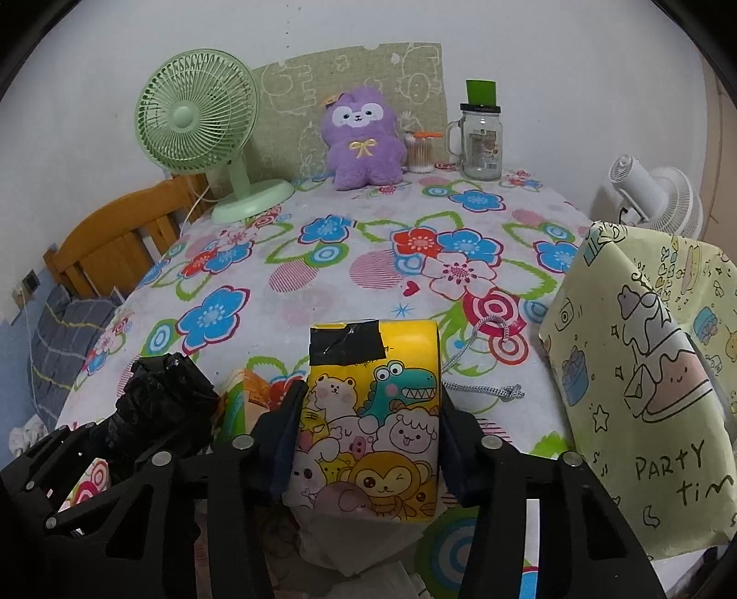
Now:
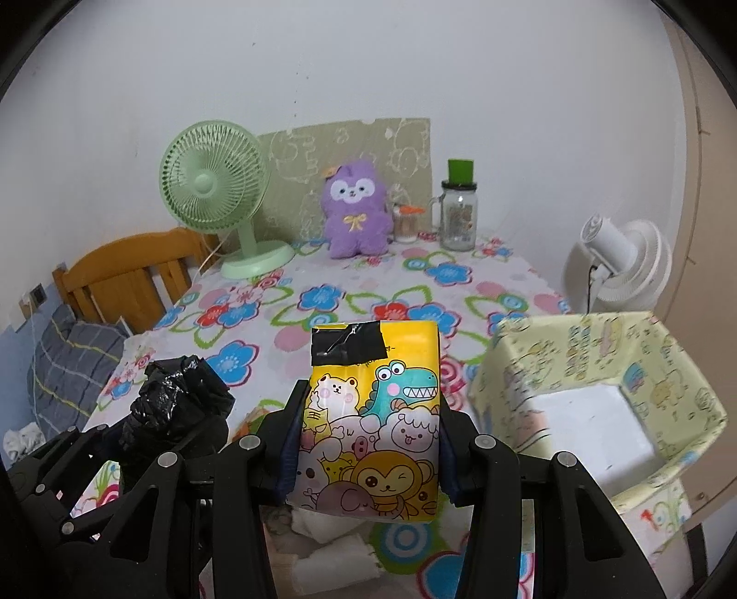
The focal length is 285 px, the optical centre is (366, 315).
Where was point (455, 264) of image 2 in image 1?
[482, 192]
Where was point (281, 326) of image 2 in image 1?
[278, 263]
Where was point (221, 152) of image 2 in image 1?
[201, 81]
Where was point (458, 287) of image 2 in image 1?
[492, 214]
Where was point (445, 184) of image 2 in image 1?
[464, 106]
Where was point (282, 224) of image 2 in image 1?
[279, 163]
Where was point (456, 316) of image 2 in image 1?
[497, 243]
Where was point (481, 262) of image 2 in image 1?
[510, 191]
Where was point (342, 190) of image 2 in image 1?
[346, 115]
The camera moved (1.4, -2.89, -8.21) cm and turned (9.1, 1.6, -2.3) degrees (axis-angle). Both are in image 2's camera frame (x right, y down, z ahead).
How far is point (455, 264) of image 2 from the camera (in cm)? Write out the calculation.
Match in image 1: (482, 192)
Lens distortion: too large to triangulate
Depth by eye ≈ 51.2 cm
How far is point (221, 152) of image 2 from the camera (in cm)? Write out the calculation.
Match in image 1: (201, 81)
Lens distortion: too large to triangulate
Depth by eye ≈ 37.1 cm
